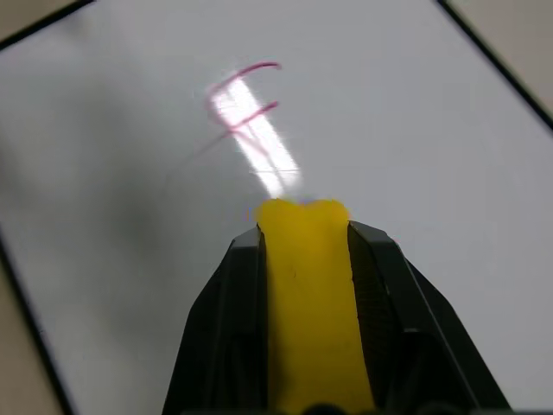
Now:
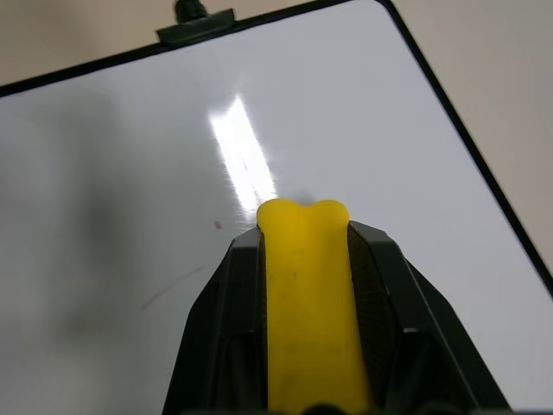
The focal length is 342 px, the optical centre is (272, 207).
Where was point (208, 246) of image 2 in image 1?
[214, 134]
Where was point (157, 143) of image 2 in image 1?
[155, 56]
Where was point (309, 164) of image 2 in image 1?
[293, 49]
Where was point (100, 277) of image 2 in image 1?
[127, 172]
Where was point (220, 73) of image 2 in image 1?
out of view
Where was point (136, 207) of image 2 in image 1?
[146, 112]
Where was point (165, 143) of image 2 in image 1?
[162, 55]
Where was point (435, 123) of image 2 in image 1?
out of view
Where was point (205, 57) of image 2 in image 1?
out of view
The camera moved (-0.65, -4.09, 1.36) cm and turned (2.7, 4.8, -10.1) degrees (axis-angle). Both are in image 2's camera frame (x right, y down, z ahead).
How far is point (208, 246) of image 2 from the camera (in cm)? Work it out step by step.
Match in image 1: (214, 134)
Lens distortion: small
With the camera's turn undone = (214, 134) rotated by (-2.7, -4.8, 10.1) degrees = (197, 138)
Shift in y = 138 - 246 = -108 px
Pixels from centre = 138 - 207 = -69 px
Depth = (focal length * move down - pixels from centre * move ahead) / shift = (342 * (-4.09) - (-69) * 1.36) / (-108) = (-1398.78 - (-93.84)) / (-108) = -1304.94 / (-108) = 12.1 cm
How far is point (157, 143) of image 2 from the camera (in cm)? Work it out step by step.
Match in image 1: (155, 56)
Lens distortion: small
With the camera's turn undone = (155, 56) rotated by (-2.7, -4.8, 10.1) degrees = (153, 50)
Shift in y = 50 - 143 = -93 px
Pixels from centre = 50 - 207 = -157 px
Depth = (focal length * move down - pixels from centre * move ahead) / shift = (342 * (-4.09) - (-157) * 1.36) / (-93) = (-1398.78 - (-213.52)) / (-93) = -1185.26 / (-93) = 12.7 cm
